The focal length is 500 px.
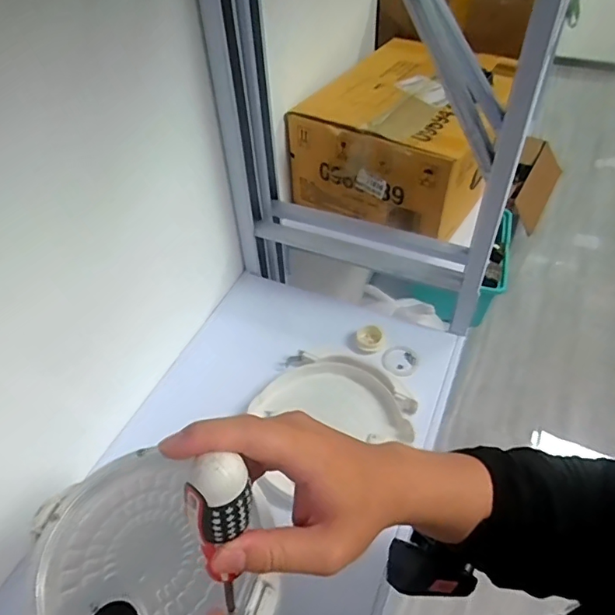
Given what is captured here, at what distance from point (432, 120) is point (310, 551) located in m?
0.840

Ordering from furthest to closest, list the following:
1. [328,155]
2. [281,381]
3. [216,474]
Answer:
[328,155] > [281,381] > [216,474]

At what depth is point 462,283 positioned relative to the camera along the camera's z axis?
763 millimetres

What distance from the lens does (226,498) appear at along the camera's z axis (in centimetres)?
25.2

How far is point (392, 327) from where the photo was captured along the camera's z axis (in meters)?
0.845

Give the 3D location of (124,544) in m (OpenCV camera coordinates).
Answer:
(-0.156, 0.202, 0.436)

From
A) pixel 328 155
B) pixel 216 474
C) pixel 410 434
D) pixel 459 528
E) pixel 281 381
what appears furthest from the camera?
pixel 328 155

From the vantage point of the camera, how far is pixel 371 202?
957mm

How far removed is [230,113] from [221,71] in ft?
0.195

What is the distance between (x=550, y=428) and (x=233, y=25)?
2.443 meters

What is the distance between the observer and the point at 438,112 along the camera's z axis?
91.6cm

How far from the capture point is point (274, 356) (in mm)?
851

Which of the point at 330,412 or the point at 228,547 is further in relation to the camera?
the point at 330,412

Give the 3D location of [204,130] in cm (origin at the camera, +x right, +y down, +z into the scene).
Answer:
(-14.7, -25.5, 71.5)

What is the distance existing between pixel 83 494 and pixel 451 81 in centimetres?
58.8

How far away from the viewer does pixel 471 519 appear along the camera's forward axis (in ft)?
1.137

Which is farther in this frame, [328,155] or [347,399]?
[328,155]

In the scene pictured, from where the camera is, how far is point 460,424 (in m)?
1.711

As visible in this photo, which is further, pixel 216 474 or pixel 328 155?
pixel 328 155

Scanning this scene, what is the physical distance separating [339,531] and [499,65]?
113.7 centimetres

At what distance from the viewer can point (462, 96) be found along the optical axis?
596 mm

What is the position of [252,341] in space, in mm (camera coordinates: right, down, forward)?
(-92, 57, 839)

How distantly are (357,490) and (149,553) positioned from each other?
23.7cm
